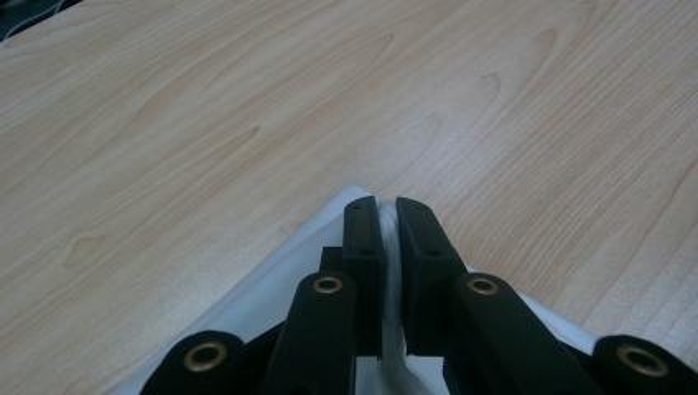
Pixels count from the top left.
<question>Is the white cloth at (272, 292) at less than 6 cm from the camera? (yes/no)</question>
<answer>no</answer>
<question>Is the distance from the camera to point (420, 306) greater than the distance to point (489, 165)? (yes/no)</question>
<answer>no</answer>
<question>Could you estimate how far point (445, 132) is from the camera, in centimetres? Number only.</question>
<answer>17.9</answer>
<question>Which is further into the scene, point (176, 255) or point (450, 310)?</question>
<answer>point (176, 255)</answer>
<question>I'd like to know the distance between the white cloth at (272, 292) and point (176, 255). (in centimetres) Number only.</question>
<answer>5.2</answer>
